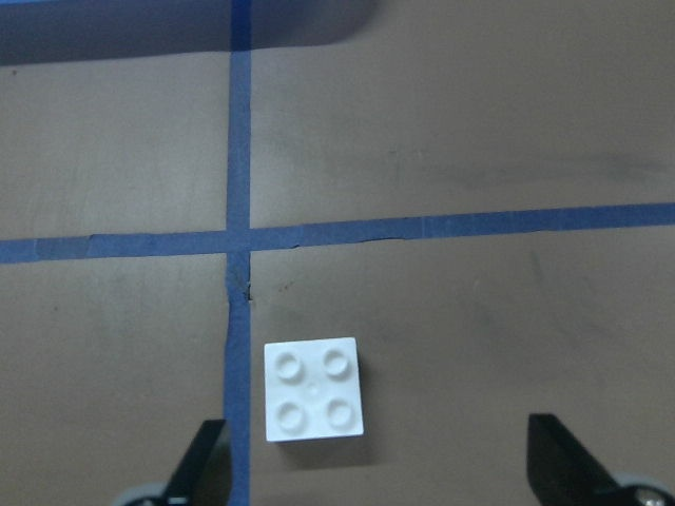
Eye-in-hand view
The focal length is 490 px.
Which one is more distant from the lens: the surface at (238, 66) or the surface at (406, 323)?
the surface at (238, 66)
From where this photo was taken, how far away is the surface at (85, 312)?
0.194 m
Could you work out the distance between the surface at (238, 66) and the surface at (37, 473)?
0.187 m
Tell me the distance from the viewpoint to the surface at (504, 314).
0.189 m
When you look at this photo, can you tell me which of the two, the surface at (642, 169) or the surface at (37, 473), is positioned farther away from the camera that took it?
the surface at (642, 169)
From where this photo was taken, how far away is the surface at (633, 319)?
0.187 m
